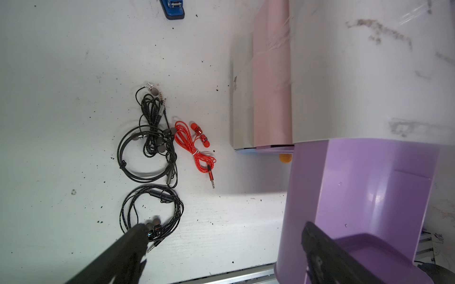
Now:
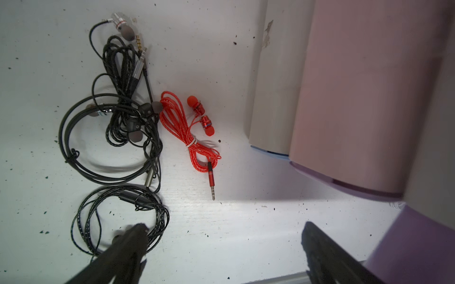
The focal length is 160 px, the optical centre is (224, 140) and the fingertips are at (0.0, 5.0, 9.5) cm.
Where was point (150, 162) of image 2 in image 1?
[170, 166]
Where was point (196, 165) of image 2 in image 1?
[199, 168]
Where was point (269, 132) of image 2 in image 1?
[243, 136]
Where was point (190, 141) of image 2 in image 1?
[194, 151]
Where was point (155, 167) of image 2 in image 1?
[172, 170]
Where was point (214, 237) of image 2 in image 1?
[217, 225]
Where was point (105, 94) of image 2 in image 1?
[144, 125]
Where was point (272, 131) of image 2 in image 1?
[244, 136]
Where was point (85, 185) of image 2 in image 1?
[127, 186]
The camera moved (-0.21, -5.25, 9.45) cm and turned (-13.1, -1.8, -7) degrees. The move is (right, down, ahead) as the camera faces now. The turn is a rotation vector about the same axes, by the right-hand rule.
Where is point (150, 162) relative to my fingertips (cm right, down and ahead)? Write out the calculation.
Same point in image 1: (170, 166)
Lens distortion: small
With the camera's turn undone = (170, 166) rotated by (13.1, 1.8, 7) degrees = (175, 123)
Disparity in y = 123 − 162 = -39 px
Pixels from centre = 123 − 140 = -17 px
Depth = (focal length × move down − pixels from centre × move ahead) / disparity = (160 × (-5.25) − (-17) × 9.45) / (-39) = (-840 − (-160.65)) / (-39) = -679.35 / (-39) = 17.4 cm
Right of the camera = (x − centre x) × depth / focal length = (150 − 224) × 17.4 / 160 = -8.0 cm
Down from the camera = (y − centre y) × depth / focal length = (162 − 140) × 17.4 / 160 = 2.4 cm
Offset = (right, down, depth) − fingertips = (-8.0, 2.4, 17.4) − (0.0, 5.0, 9.5) = (-8.0, -2.6, 7.9) cm
Is that point where the fingertips would close? no
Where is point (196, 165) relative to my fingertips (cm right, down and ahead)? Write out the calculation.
Same point in image 1: (199, 168)
Lens distortion: small
With the camera's turn undone = (199, 168) rotated by (13.1, 1.8, 7) degrees = (203, 128)
Disparity in y = 128 − 165 = -37 px
Pixels from centre = 128 − 140 = -12 px
Depth = (focal length × move down − pixels from centre × move ahead) / disparity = (160 × (-5.25) − (-12) × 9.45) / (-37) = (-840 − (-113.4)) / (-37) = -726.6 / (-37) = 19.6 cm
Right of the camera = (x − centre x) × depth / focal length = (196 − 224) × 19.6 / 160 = -3.4 cm
Down from the camera = (y − centre y) × depth / focal length = (165 − 140) × 19.6 / 160 = 3.1 cm
Offset = (right, down, depth) − fingertips = (-3.4, 3.1, 19.6) − (0.0, 5.0, 9.5) = (-3.4, -1.9, 10.1) cm
Is that point where the fingertips would close? no
